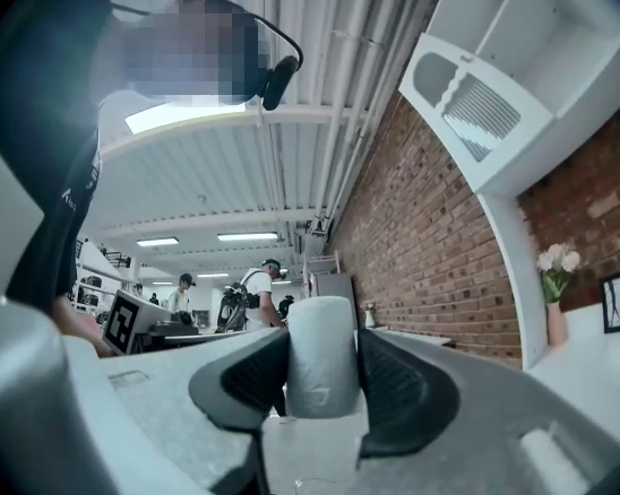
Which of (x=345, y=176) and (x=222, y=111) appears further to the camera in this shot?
(x=345, y=176)

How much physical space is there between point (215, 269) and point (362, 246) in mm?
4162

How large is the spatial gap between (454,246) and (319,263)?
260.8 centimetres

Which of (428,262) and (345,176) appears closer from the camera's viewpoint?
(428,262)

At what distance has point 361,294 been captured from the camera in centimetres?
222.1

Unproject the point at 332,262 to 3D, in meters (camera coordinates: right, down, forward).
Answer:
(0.426, 0.299, 3.292)

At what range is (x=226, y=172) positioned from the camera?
2288mm

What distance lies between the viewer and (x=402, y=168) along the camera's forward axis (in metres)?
1.15

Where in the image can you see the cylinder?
[324, 371]

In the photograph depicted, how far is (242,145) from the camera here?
1.90 m

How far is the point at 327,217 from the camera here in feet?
9.62

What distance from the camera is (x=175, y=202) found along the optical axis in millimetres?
2685

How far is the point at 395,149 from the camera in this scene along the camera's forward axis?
3.925 feet

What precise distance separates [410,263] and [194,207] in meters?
3.54

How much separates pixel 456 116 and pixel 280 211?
10.359 ft

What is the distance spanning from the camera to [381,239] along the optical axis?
1.60m

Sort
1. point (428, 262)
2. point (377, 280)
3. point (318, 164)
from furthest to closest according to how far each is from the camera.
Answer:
point (318, 164)
point (377, 280)
point (428, 262)

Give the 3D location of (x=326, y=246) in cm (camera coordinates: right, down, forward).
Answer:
(44.2, -1.4, 459.9)
